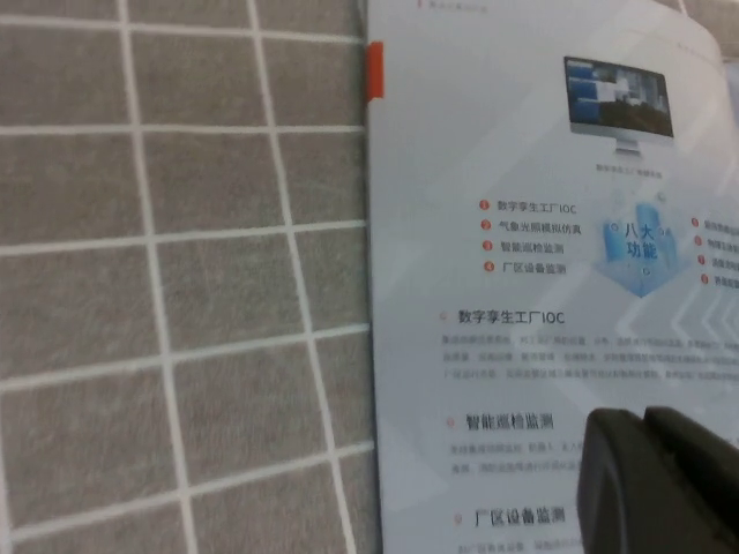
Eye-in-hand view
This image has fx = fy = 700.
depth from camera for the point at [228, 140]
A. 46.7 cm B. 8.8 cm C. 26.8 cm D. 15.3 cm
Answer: C
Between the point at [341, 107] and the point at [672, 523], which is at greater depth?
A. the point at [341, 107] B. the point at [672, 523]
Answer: A
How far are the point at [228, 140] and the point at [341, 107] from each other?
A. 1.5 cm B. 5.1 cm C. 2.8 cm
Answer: B
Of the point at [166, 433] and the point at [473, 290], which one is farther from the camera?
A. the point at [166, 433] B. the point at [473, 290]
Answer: B
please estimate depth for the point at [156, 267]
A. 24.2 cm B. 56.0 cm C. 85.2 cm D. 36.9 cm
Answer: A
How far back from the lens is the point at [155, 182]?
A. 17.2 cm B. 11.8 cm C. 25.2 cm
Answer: C
